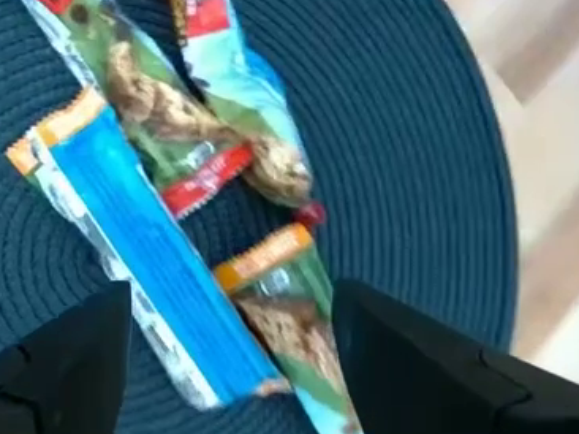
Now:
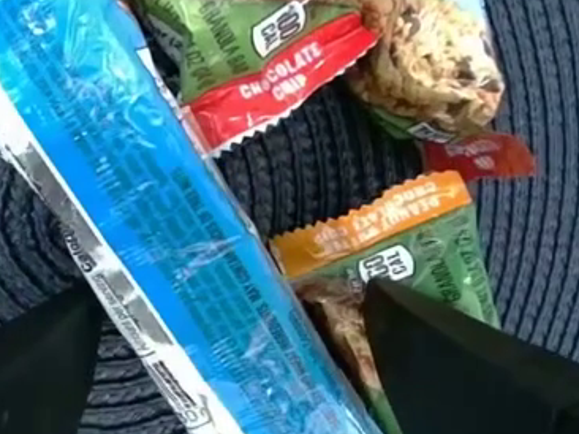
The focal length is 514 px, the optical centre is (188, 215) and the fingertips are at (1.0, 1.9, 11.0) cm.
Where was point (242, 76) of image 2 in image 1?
[185, 179]
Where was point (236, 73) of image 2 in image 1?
[182, 178]
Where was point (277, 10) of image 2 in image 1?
[198, 146]
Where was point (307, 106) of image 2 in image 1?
[224, 191]
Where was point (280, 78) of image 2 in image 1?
[205, 179]
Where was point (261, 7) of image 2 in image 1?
[190, 145]
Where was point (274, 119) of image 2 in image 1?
[204, 201]
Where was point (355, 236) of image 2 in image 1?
[256, 265]
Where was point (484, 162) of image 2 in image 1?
[314, 216]
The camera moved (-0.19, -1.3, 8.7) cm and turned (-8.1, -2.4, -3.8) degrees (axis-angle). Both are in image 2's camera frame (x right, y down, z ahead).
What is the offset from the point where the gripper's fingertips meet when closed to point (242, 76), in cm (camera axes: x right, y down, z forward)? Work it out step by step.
In image 1: (185, 179)
Lens distortion: small
Without the rotation = (185, 179) rotated by (8.1, 2.4, 3.8) degrees = (212, 105)
Parallax in x = 212 - 242 = -30 px
Pixels from centre = 212 - 188 = 24 px
Depth = (focal length × move right - pixels from centre × move ahead) / parallax = (514 × (-0.19) - 24 × 8.7) / (-30) = (-97.66 - 208.8) / (-30) = -306.46 / (-30) = 10.2 cm
Right of the camera = (x - centre x) × depth / focal length = (242 - 188) × 10.2 / 514 = 1.1 cm
Down from the camera = (y - centre y) × depth / focal length = (76 - 215) × 10.2 / 514 = -2.8 cm
From the fingertips = (right, down, depth) - fingertips = (1.1, -2.8, 10.2) - (1.0, 1.9, 11.0) = (0.1, -4.7, -0.8) cm
Would the fingertips close on that exact spot? no
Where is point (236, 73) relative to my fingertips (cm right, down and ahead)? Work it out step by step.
In image 1: (182, 178)
Lens distortion: small
Without the rotation = (182, 178) rotated by (8.1, 2.4, 3.8) degrees = (209, 104)
Parallax in y = 104 - 73 = 31 px
Pixels from centre = 104 - 215 = -111 px
Depth = (focal length × move down - pixels from centre × move ahead) / parallax = (514 × (-1.3) - (-111) × 8.7) / 31 = (-668.2 - (-965.7)) / 31 = 297.5 / 31 = 9.6 cm
Right of the camera = (x - centre x) × depth / focal length = (236 - 188) × 9.6 / 514 = 0.9 cm
Down from the camera = (y - centre y) × depth / focal length = (73 - 215) × 9.6 / 514 = -2.7 cm
From the fingertips = (right, down, depth) - fingertips = (0.9, -2.7, 9.6) - (1.0, 1.9, 11.0) = (-0.1, -4.6, -1.4) cm
Would the fingertips close on that exact spot? no
